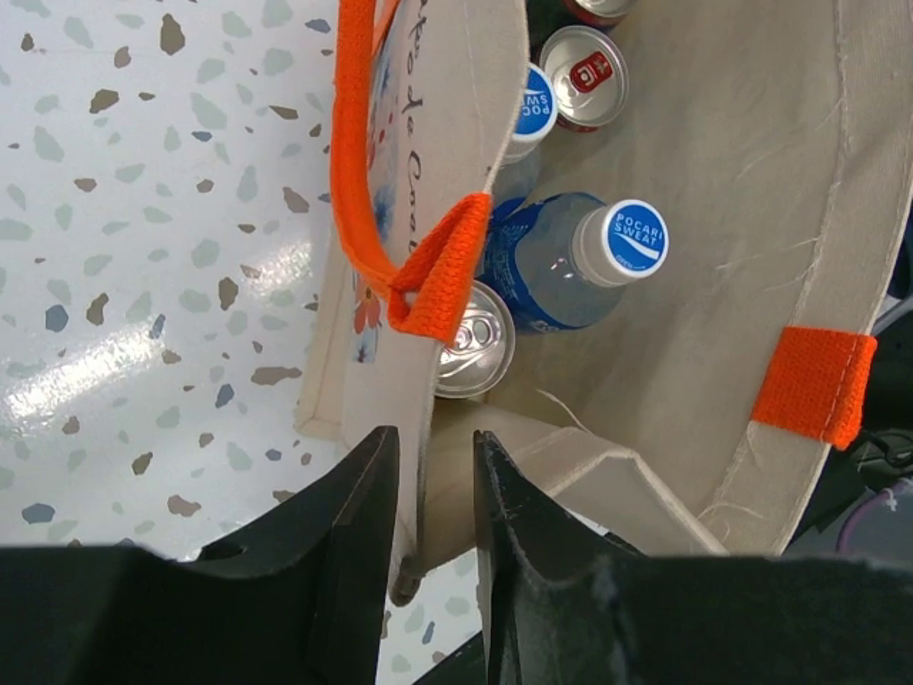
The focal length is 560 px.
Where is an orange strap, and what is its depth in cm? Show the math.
Location: (813, 391)
Edges: (801, 434), (836, 331)
Apparent span = √((836 − 801)² + (434 − 331)²) = 109 px
True span ≈ 3.8 cm
Depth = focal length × true span ÷ apparent span = 560 × 3.8 ÷ 109 = 19.5 cm
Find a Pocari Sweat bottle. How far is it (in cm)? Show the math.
Location: (559, 263)
Edges: (538, 204), (614, 305)
Apparent span = √((614 − 538)² + (305 − 204)²) = 126 px
True span ≈ 5.6 cm
Depth = focal length × true span ÷ apparent span = 560 × 5.6 ÷ 126 = 24.9 cm
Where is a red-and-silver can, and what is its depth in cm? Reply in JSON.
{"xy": [585, 64], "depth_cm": 28.1}
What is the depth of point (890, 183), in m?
0.19
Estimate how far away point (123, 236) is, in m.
0.34
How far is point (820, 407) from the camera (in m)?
0.19
